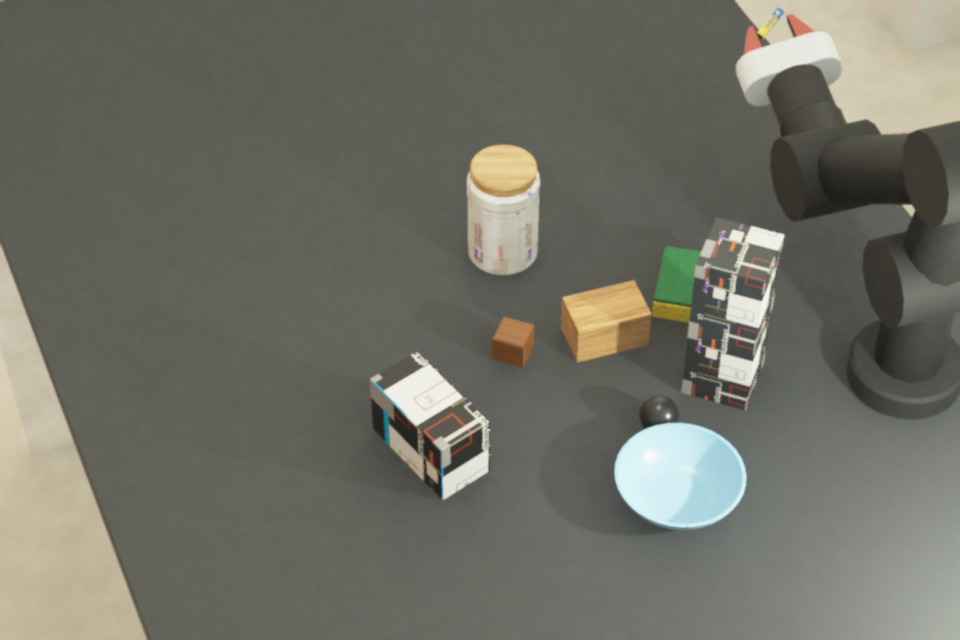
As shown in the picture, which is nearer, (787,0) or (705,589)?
(705,589)

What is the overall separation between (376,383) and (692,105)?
0.658 metres

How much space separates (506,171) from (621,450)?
1.161ft

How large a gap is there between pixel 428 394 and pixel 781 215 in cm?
54.9

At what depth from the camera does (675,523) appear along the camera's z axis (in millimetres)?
2045

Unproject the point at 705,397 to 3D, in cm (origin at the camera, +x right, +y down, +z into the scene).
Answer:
(24.7, 8.5, 216.4)

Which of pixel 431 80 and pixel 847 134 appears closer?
pixel 847 134

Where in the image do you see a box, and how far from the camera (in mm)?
[430, 425], 2035 mm

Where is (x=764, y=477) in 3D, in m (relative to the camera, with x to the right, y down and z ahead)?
(0.302, 0.167, 2.094)

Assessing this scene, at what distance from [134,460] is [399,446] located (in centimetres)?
28.5

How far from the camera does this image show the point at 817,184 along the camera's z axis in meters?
2.162

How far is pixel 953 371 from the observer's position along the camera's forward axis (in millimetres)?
2147

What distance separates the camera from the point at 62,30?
2.596 meters

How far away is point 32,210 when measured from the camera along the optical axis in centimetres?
236.9

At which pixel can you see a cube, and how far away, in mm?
(512, 342), 2175 mm

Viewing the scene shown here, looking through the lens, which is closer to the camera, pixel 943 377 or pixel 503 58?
pixel 943 377

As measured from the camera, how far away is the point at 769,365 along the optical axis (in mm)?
2200

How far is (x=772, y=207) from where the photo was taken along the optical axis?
236.9 centimetres

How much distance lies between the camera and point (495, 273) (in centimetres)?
228.7
